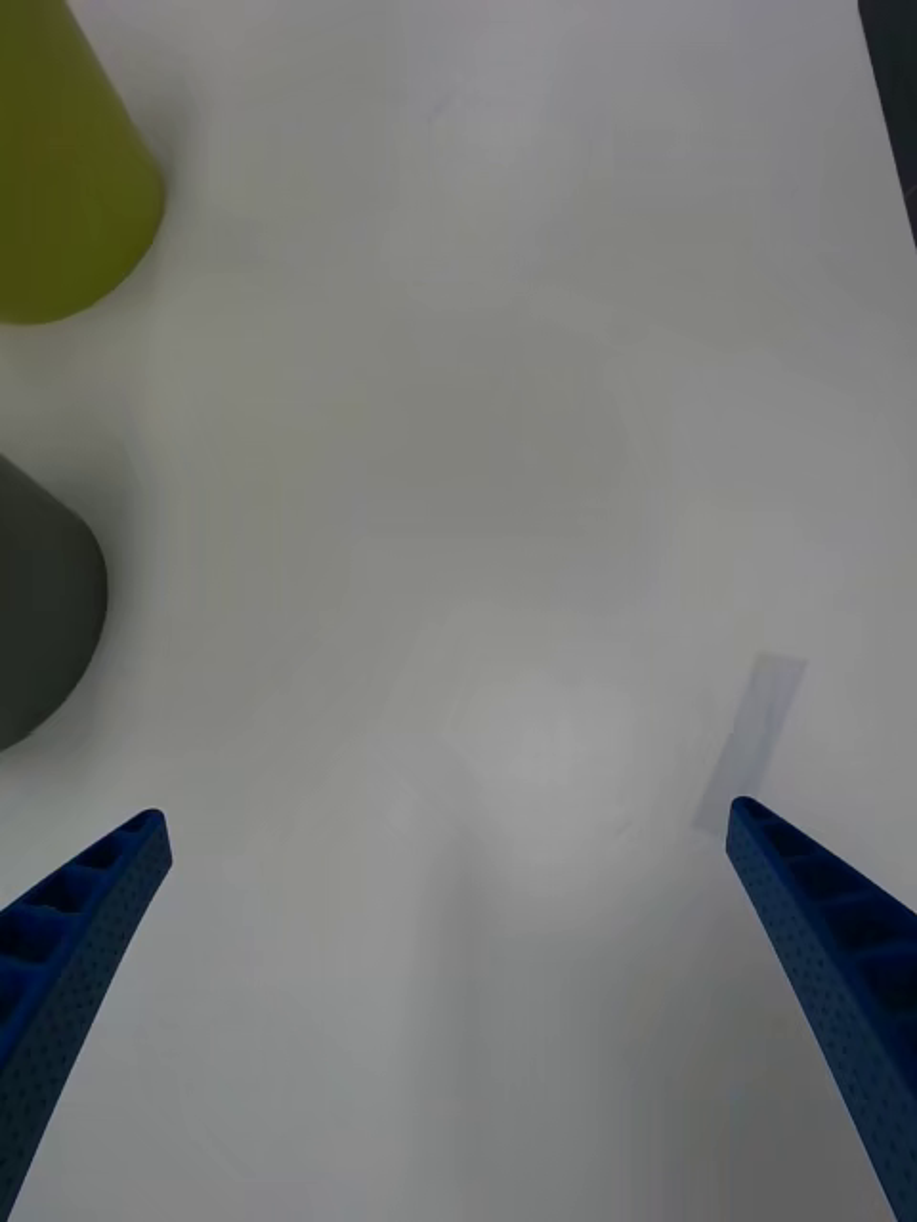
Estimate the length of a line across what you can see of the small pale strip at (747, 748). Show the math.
Real size: about 8.5 cm
Endpoints: (713, 835), (784, 656)
Apparent size = sqrt((784 - 713)^2 + (835 - 656)^2) = 193 px
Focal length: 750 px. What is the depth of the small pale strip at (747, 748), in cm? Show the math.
Distance = focal length * real size / apparent size = 750 * 8.5 / 193 = 33.0 cm
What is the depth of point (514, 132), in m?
0.454
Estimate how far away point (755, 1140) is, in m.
0.273
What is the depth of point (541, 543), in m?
0.373
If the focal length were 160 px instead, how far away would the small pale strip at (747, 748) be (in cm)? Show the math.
Distance = focal length * real size / apparent size = 160 * 8.5 / 193 = 7.0 cm
